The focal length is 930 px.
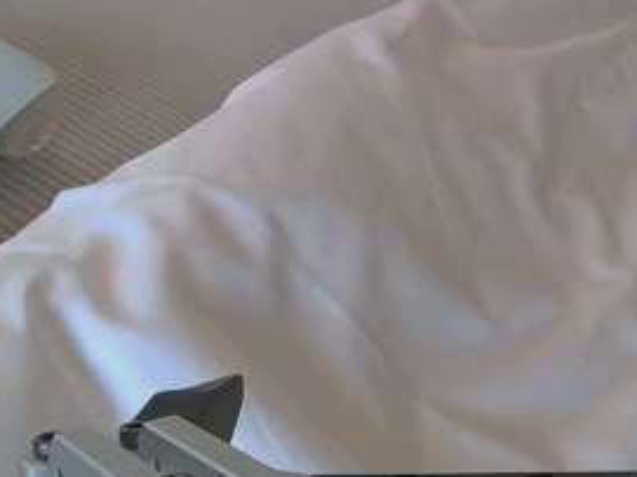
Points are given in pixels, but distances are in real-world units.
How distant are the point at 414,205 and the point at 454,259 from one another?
3.2 cm

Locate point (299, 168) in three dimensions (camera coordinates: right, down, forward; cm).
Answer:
(-0.8, -3.2, 41.6)

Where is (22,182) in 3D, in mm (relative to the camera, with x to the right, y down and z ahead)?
(-207, -41, 674)

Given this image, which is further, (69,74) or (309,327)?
(69,74)

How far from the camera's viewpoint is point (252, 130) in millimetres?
433

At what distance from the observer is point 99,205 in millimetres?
392

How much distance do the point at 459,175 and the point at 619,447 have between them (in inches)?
6.55

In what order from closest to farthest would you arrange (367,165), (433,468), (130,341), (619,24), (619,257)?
(130,341), (433,468), (367,165), (619,257), (619,24)

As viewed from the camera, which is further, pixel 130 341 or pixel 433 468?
pixel 433 468

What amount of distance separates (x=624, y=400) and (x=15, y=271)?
0.259m

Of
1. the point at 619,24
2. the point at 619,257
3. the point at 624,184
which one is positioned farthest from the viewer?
the point at 619,24

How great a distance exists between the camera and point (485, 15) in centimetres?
65.8

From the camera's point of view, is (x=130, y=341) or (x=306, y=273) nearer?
(x=130, y=341)

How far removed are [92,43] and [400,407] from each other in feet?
1.913

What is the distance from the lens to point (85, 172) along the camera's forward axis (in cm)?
70.4

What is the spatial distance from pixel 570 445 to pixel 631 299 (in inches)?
4.43

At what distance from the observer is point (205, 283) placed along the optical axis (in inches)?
14.00

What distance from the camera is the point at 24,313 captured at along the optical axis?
0.326 m

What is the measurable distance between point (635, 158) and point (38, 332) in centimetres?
41.6

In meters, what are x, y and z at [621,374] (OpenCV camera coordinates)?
(0.139, 0.063, 0.420)

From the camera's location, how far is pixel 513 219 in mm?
486

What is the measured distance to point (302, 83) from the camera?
484 millimetres

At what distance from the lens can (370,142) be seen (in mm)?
455
